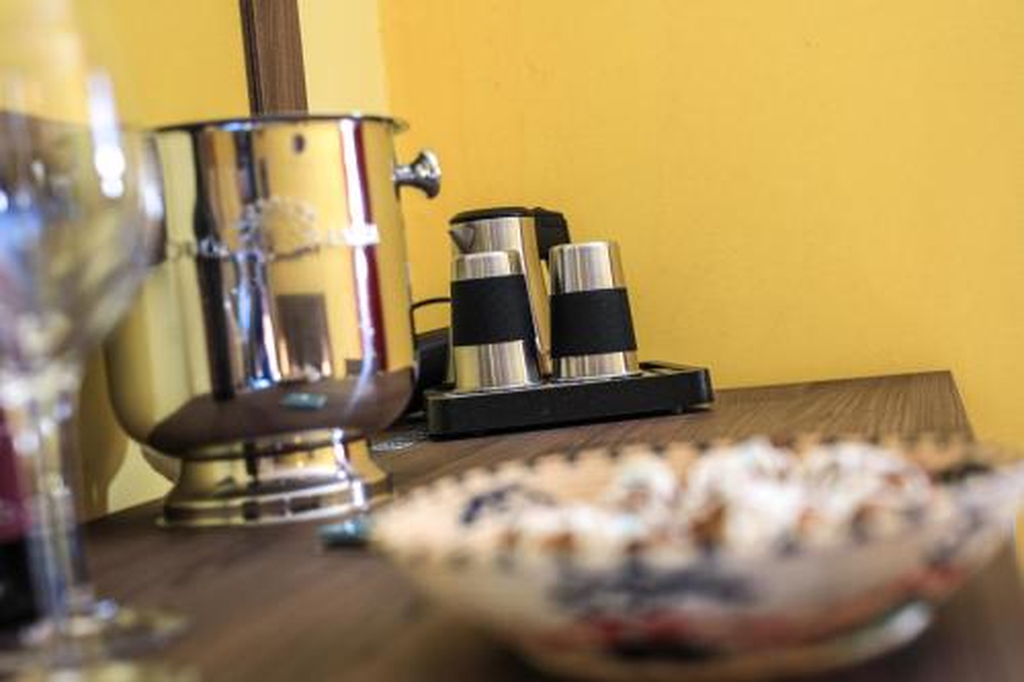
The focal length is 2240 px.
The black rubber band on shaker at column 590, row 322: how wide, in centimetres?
Looks like 5.8 cm.
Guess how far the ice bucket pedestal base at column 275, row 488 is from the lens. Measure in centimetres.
Its depth is about 120.6 cm.
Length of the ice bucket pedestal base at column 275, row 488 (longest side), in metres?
About 0.122 m, I think.
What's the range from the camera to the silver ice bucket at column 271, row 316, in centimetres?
About 120.3 cm from the camera.
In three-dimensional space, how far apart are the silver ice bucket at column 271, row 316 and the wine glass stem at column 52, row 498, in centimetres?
I'd say 27.5 cm.
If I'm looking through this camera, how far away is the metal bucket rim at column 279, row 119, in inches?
That's 47.4 in.
